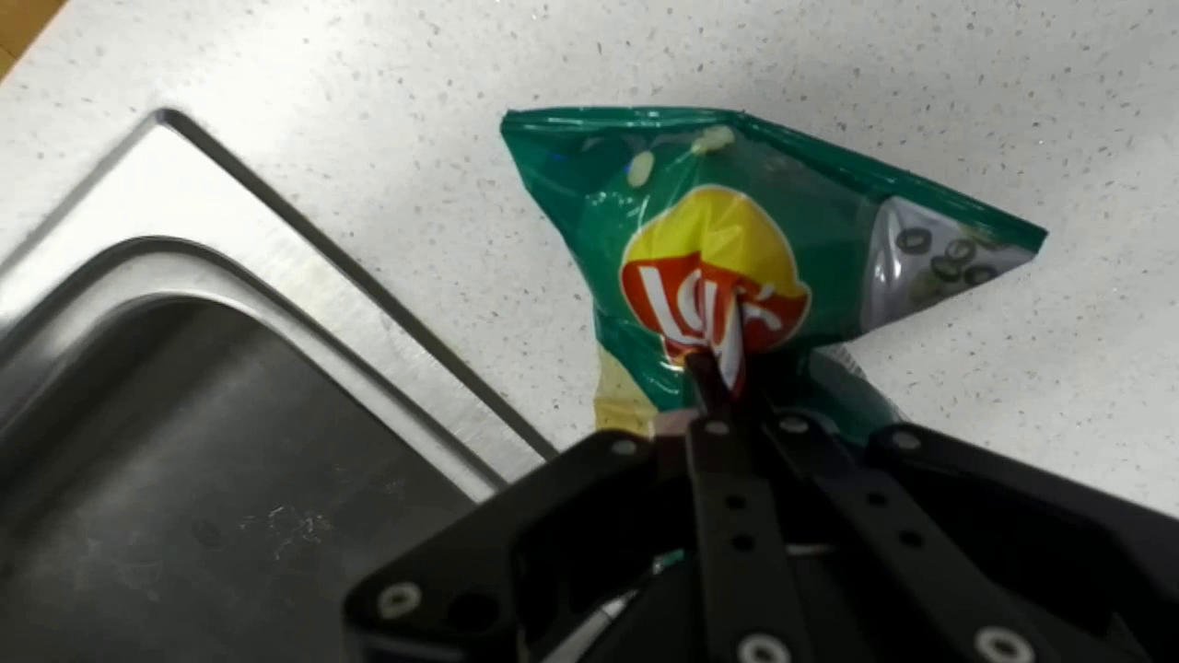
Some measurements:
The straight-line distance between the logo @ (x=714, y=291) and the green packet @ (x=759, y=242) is 1.4 centimetres.
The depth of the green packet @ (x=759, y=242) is 13.8 centimetres.
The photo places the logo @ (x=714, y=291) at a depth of 14.1 centimetres.
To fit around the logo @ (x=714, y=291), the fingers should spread 3.5 centimetres.
